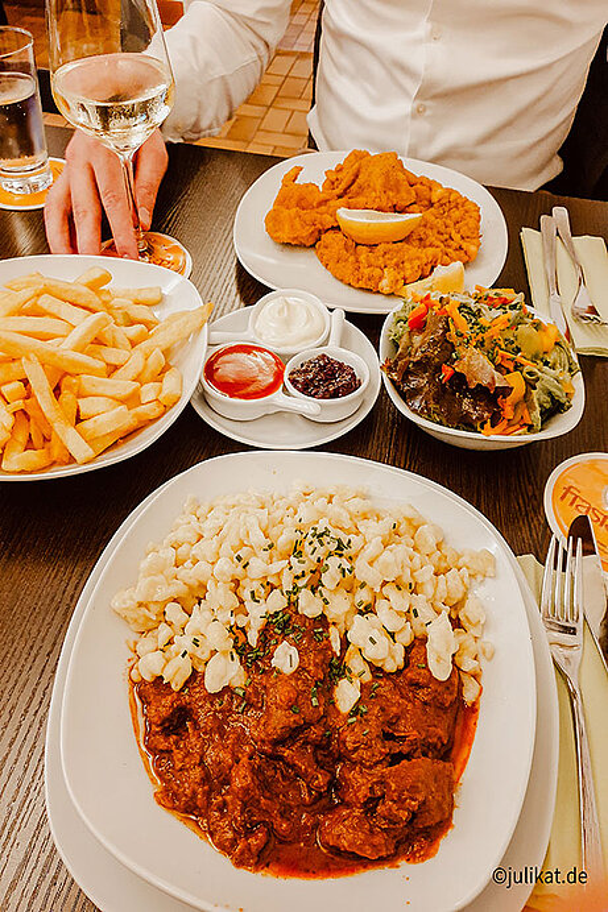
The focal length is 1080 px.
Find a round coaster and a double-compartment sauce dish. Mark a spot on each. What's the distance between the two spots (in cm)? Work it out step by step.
Round coaster: pixel (161, 253), depth ≈ 110.2 cm
Double-compartment sauce dish: pixel (268, 372), depth ≈ 97.0 cm
Difference in the image plane ≈ 17.3 cm
Depth difference = 110.2 - 97.0 = 13.2 cm
Straight-line distance = √(difference in the image plane² + depth difference²) = √(17.3² + 13.2²) = 21.8 cm
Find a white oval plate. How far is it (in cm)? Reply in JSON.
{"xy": [307, 262], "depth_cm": 109.6}
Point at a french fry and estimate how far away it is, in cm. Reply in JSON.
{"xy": [56, 411], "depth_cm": 85.5}
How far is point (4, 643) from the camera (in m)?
0.813
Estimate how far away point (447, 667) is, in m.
0.763
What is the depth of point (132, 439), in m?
0.888
